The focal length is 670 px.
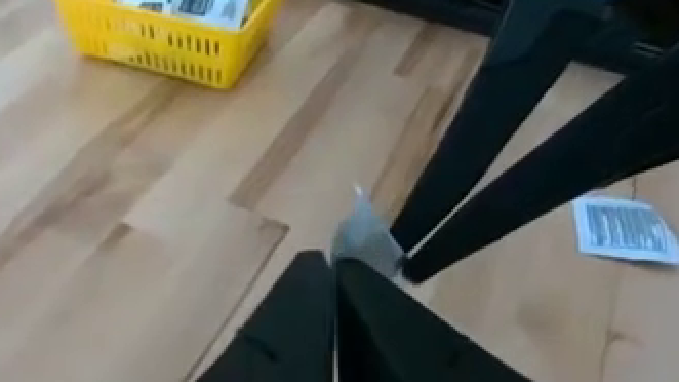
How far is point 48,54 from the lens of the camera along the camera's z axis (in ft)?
1.57

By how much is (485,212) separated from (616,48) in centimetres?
48.7

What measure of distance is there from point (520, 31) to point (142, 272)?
0.906 feet

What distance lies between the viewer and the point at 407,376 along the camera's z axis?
6.9cm

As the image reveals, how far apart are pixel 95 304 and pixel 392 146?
0.22 m

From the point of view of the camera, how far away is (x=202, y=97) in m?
0.46

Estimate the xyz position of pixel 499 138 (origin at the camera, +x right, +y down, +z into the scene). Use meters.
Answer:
(0.027, -0.009, 0.116)

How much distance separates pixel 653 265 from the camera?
39.6 cm

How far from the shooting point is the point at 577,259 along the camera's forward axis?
393 mm

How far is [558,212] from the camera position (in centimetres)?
42.0

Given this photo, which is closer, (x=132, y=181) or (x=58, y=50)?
(x=132, y=181)

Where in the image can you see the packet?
(357, 233)

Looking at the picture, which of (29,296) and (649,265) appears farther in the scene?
(649,265)

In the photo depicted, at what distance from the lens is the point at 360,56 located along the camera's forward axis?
20.71 inches

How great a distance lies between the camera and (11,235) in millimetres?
351

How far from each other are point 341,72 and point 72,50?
206 mm

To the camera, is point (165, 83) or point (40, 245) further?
point (165, 83)

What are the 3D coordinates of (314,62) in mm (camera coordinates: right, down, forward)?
(-20, -100, 514)
